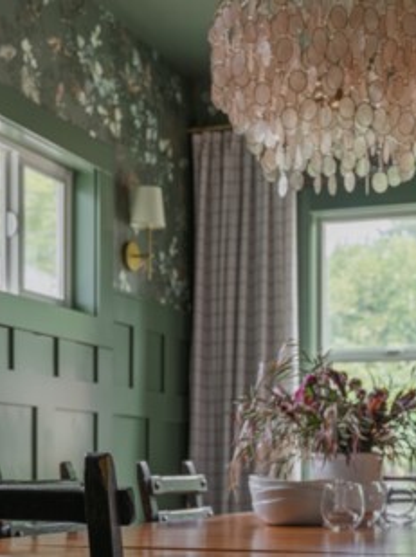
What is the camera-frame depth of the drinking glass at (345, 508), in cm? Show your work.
Edge pixels: (337, 479), (337, 531)
True span parallel to the image plane ≈ 11.9 cm
Span in the image = 531 - 479 = 52 px
Focal length ≈ 1240 px
Depth = focal length · true span / span in the image = 1240 · 11.9 / 52 = 283.8 cm
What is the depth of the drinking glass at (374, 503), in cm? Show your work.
Edge pixels: (375, 480), (375, 525)
True span parallel to the image plane ≈ 11.2 cm
Span in the image = 525 - 480 = 45 px
Depth = focal length · true span / span in the image = 1240 · 11.2 / 45 = 308.6 cm
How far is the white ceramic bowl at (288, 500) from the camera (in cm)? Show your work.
Edge pixels: (248, 477), (327, 482)
True span parallel to the image plane ≈ 19.7 cm
Span in the image = √((327 - 248)² + (482 - 477)²) = 79 px
Depth = focal length · true span / span in the image = 1240 · 19.7 / 79 = 309.2 cm
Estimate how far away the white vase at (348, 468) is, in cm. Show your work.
Edge pixels: (303, 468), (383, 468)
True span parallel to the image plane ≈ 20.5 cm
Span in the image = 383 - 303 = 80 px
Depth = focal length · true span / span in the image = 1240 · 20.5 / 80 = 317.8 cm
